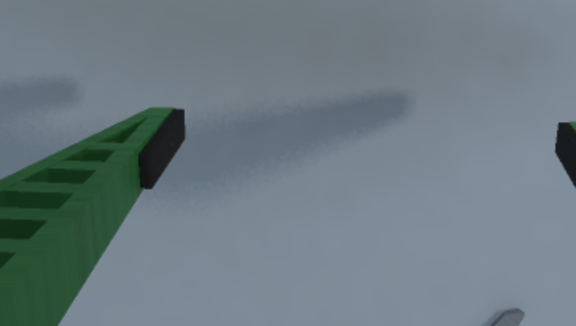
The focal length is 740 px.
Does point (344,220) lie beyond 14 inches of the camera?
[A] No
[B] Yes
[A]
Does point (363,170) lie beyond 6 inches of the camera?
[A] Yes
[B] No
[A]
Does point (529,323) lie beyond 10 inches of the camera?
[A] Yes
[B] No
[B]
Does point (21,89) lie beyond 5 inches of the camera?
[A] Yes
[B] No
[A]
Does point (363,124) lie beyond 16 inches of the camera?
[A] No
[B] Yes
[A]
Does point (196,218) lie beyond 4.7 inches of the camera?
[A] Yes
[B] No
[A]
